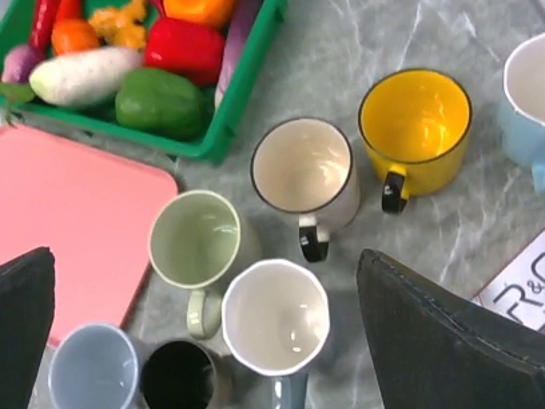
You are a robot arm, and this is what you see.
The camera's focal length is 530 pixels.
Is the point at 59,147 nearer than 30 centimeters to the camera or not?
no
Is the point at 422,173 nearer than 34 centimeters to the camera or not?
no
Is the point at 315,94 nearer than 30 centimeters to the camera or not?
no
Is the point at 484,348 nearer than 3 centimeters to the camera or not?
no
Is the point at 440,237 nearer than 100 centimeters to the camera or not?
yes
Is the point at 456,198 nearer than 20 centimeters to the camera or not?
no
